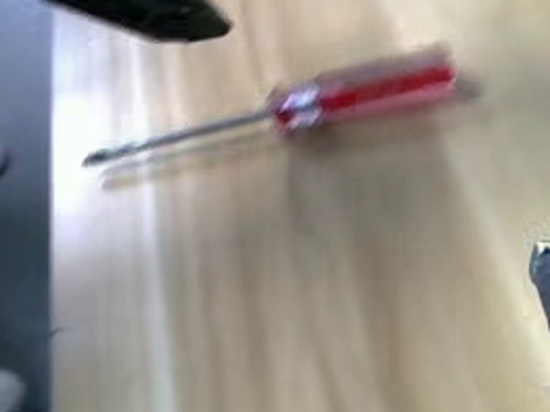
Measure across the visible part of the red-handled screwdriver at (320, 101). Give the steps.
Physical size ≈ 18.2 cm
Edges: (87, 157), (455, 70)
Size in pixels = √((455 - 87)² + (157 - 70)²) = 378 px
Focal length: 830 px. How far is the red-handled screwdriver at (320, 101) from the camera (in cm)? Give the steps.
Depth = focal length · physical size / size in pixels = 830 · 18.2 / 378 = 40.0 cm
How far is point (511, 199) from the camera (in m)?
0.338
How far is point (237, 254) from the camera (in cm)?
36.3
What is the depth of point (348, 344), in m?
0.321
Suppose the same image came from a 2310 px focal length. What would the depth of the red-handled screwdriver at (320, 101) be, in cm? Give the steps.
Depth = focal length · physical size / size in pixels = 2310 · 18.2 / 378 = 111.2 cm
